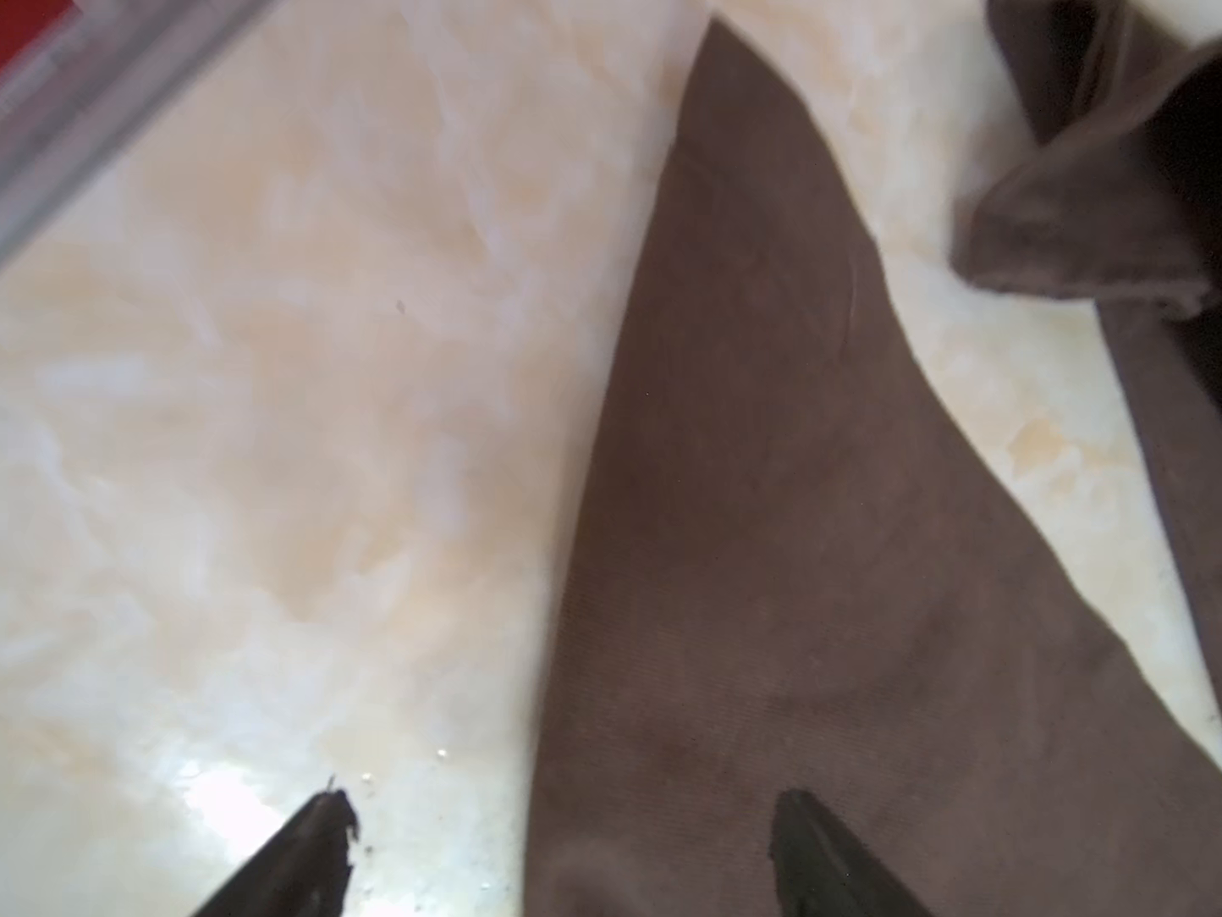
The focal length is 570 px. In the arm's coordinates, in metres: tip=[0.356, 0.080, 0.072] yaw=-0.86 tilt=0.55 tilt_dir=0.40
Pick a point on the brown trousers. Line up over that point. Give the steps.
Brown trousers: at (792, 571)
Going straight down, the gripper lands at: (515, 708)
Gap right in the image ≈ 0.082 m
Gap up in the image ≈ 0.035 m
Image right, in the arm's axes = (cos(yaw), sin(yaw)) = (cos(-0.86), sin(-0.86)) = (0.652, -0.758)
Image up, in the arm's axes = (-sin(yaw), cos(yaw)) = (0.758, 0.652)
Move = gap right × image right + gap up × image up = 0.082 × (0.652, -0.758) + 0.035 × (0.758, 0.652) = (0.080, -0.039) m
Target = tip + move = (0.356, 0.080) + (0.080, -0.039) = (0.436, 0.041) m
Distance to move = √(0.080² + (-0.039)²) = 0.089 m
Lined up before moving (within 0.02 m)? 0.089 ≥ 0.02, so no
